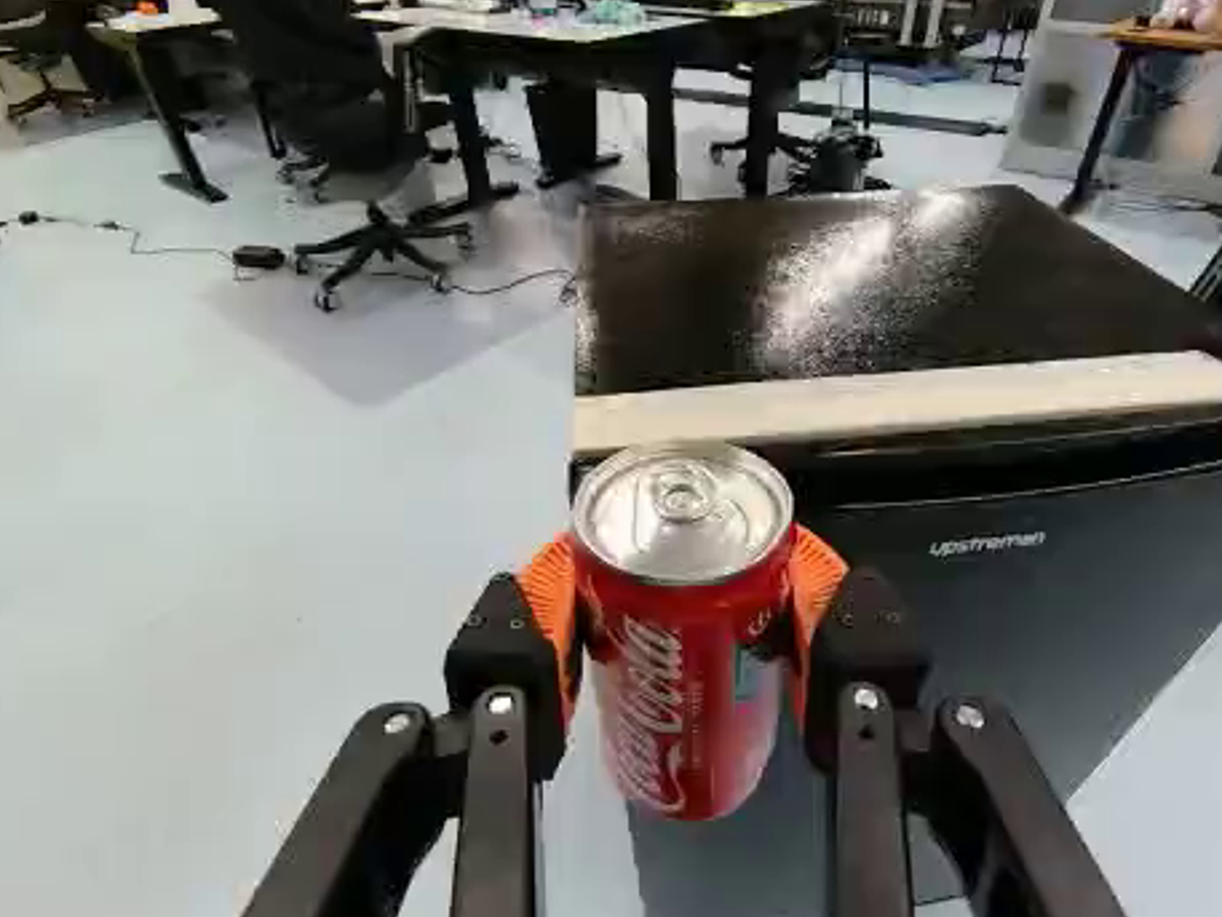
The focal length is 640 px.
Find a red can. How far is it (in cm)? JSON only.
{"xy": [675, 693], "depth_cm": 16.0}
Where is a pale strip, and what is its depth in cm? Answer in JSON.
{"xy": [931, 402], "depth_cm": 37.7}
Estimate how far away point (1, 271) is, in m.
2.511
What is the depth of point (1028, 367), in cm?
40.5
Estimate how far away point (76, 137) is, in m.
4.199
